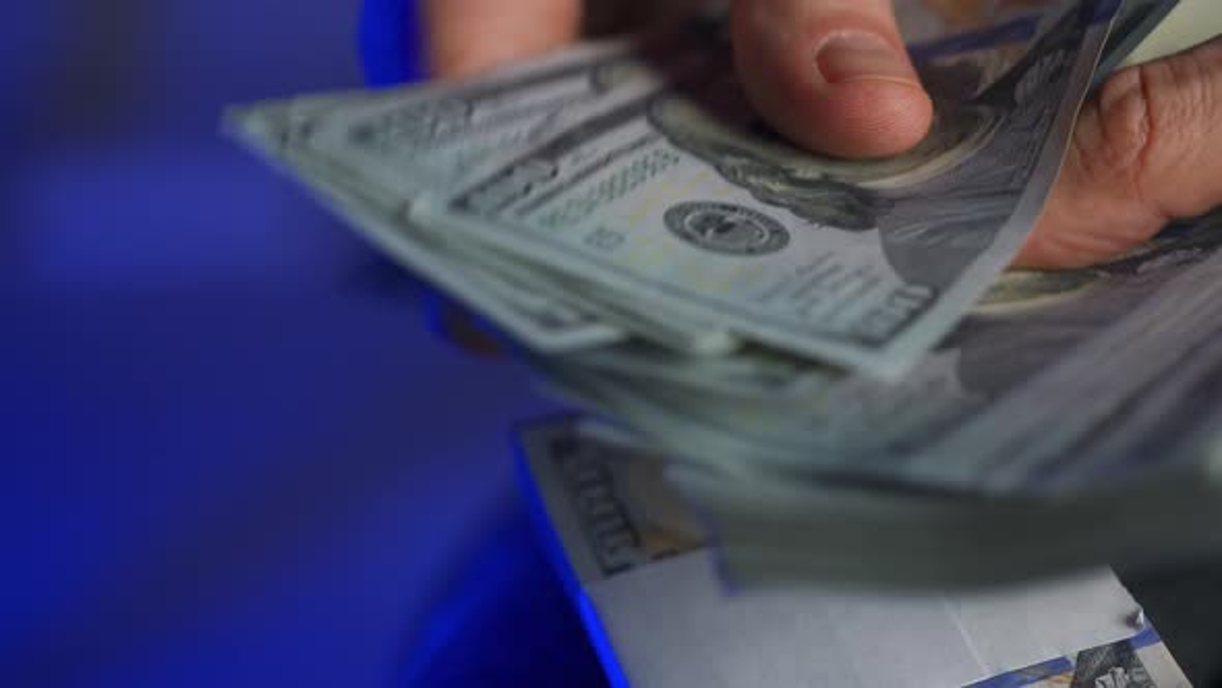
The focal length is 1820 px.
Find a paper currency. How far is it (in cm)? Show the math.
Location: (406, 237)
Edges: (237, 112), (601, 345)
Size in the image = sqrt((601 - 237)^2 + (345 - 112)^2) = 432 px
True size ≈ 5.0 cm
Distance = focal length * true size / size in the image = 1820 * 5.0 / 432 = 21.1 cm
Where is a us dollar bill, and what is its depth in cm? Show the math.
Location: (483, 112)
Edges: (322, 154), (699, 42)
Size in the image = sqrt((699 - 322)^2 + (154 - 42)^2) = 393 px
True size ≈ 5.3 cm
Distance = focal length * true size / size in the image = 1820 * 5.3 / 393 = 24.5 cm
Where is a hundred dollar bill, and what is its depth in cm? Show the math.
Location: (442, 148)
Edges: (235, 110), (736, 342)
Size in the image = sqrt((736 - 235)^2 + (342 - 110)^2) = 552 px
True size ≈ 7.0 cm
Distance = focal length * true size / size in the image = 1820 * 7.0 / 552 = 23.1 cm
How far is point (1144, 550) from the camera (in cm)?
17.3
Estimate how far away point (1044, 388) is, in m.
0.197
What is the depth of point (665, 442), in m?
0.191
